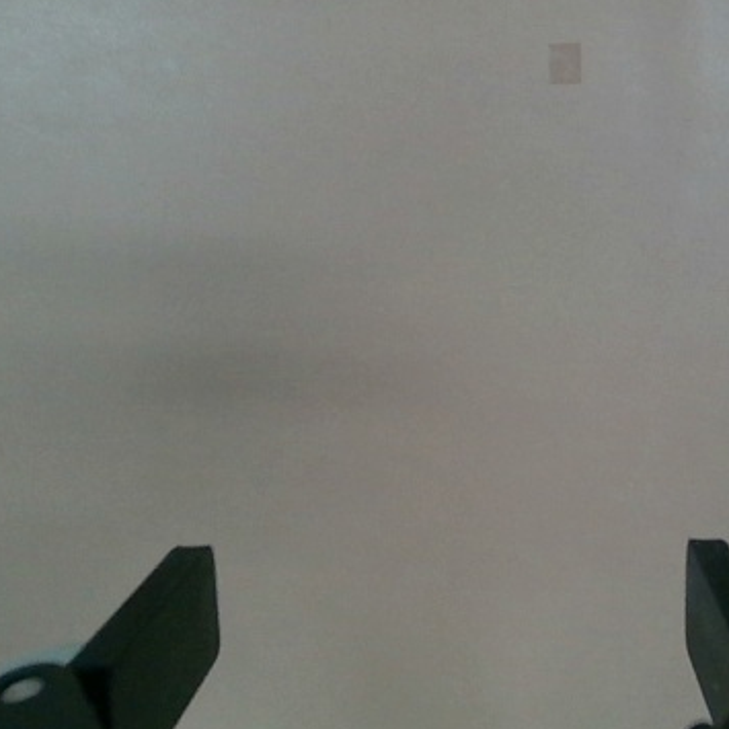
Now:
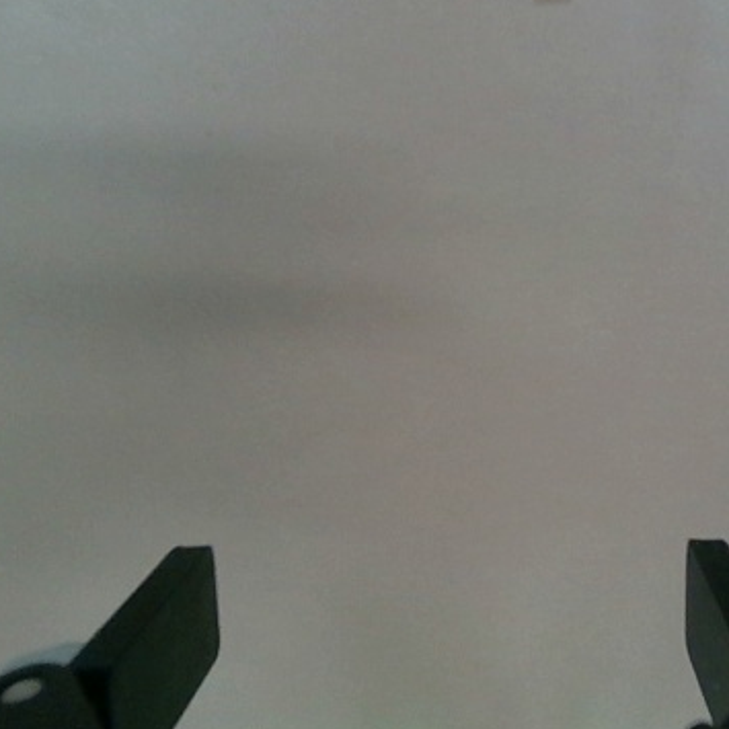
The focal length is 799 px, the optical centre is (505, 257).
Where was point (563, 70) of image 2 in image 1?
[574, 141]
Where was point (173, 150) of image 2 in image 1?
[223, 203]
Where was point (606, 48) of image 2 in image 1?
[612, 123]
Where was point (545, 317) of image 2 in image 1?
[553, 363]
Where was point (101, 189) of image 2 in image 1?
[155, 237]
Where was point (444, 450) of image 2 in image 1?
[456, 489]
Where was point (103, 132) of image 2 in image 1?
[162, 185]
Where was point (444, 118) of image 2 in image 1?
[468, 180]
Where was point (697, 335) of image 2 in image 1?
[693, 384]
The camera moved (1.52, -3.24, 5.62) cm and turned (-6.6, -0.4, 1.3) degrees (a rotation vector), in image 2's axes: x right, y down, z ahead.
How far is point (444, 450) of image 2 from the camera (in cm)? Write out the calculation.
In image 1: (456, 489)
Lens distortion: small
With the camera's turn undone = (456, 489) rotated by (6.6, 0.4, -1.3) degrees = (467, 393)
Shift in y = 393 − 450 = -57 px
Pixels from centre = 393 − 257 = 136 px
Depth = (focal length × move down − pixels from centre × move ahead) / shift = (799 × (-3.24) − 136 × 5.62) / (-57) = (-2588.76 − 764.32) / (-57) = -3353.08 / (-57) = 58.8 cm
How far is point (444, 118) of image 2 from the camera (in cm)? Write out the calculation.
In image 1: (468, 180)
Lens distortion: small
With the camera's turn undone = (468, 180) rotated by (6.6, 0.4, -1.3) degrees = (470, 87)
Shift in y = 87 − 118 = -31 px
Pixels from centre = 87 − 257 = -170 px
Depth = (focal length × move down − pixels from centre × move ahead) / shift = (799 × (-3.24) − (-170) × 5.62) / (-31) = (-2588.76 − (-955.4)) / (-31) = -1633.36 / (-31) = 52.7 cm
